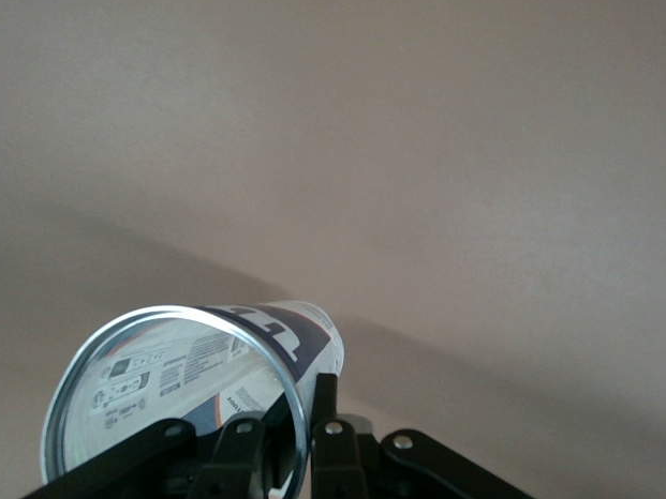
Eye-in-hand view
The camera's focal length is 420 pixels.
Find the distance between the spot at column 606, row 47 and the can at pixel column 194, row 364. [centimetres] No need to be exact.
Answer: ~42 cm
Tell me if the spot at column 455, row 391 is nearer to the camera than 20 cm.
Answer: Nope.
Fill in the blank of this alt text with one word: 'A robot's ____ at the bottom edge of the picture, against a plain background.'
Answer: gripper
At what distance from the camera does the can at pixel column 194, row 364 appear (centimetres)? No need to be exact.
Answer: I'd say 20 cm.
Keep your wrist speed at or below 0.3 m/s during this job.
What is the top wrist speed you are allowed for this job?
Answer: 0.3 m/s
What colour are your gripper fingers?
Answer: Your gripper fingers are black.
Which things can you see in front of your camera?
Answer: a clear can with a printed label, gripper fingers, a plain surface
